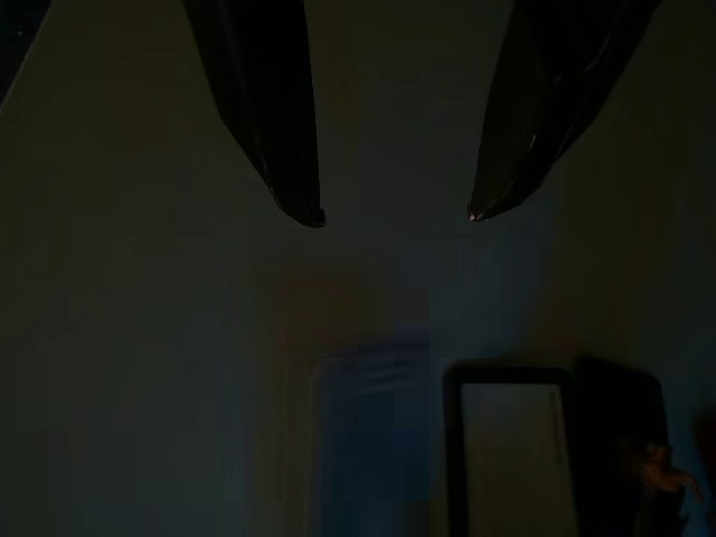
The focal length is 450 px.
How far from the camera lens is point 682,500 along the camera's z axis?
0.205 m

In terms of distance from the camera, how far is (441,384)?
0.190 m

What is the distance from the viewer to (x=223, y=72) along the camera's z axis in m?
0.066

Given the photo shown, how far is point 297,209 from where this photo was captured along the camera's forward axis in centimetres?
9.2

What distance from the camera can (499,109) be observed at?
0.091 metres

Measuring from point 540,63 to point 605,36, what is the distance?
0.010 metres

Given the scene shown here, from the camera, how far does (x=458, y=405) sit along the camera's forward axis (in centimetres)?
19.0

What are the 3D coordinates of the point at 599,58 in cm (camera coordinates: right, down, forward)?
(3.4, -3.1, 6.4)

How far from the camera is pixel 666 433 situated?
0.231m

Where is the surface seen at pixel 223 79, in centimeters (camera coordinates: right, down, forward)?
(-2.0, -2.9, 6.7)

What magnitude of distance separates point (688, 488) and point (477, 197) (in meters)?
0.210

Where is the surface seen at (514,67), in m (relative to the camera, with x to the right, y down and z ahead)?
(0.028, -0.037, 0.081)

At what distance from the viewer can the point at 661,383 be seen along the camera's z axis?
24.5cm

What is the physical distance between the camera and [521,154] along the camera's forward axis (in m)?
0.082
